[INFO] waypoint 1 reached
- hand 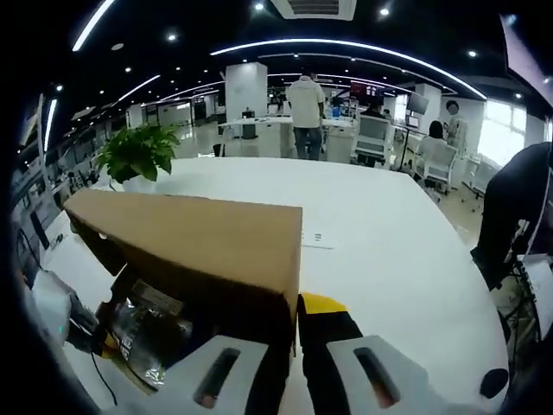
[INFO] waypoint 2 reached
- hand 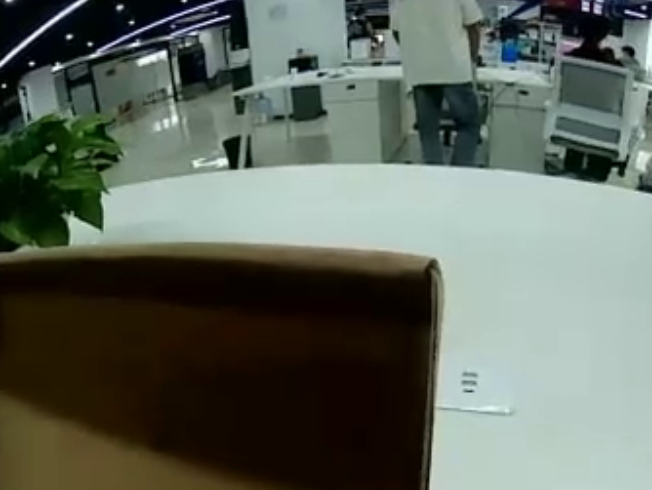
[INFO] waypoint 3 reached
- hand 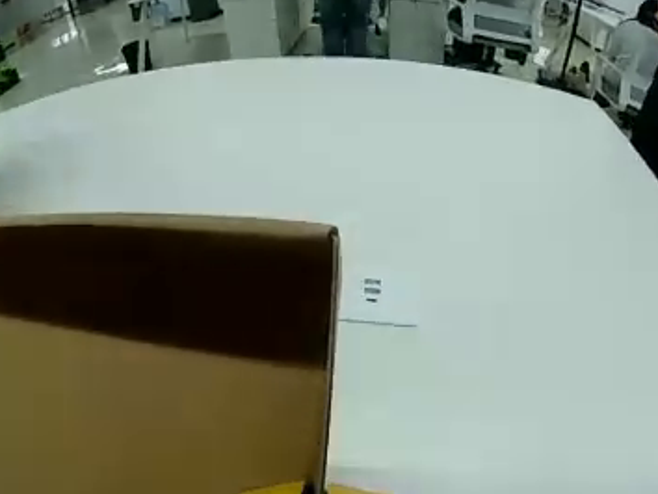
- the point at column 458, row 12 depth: 1.9 m
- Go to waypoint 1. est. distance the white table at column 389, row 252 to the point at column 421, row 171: 2.6 m
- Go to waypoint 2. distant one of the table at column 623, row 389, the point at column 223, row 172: the point at column 223, row 172
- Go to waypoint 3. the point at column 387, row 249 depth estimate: 0.4 m
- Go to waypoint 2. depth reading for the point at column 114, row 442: 0.2 m
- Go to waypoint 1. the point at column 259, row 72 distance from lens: 4.4 m
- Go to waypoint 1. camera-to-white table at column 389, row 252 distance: 0.4 m
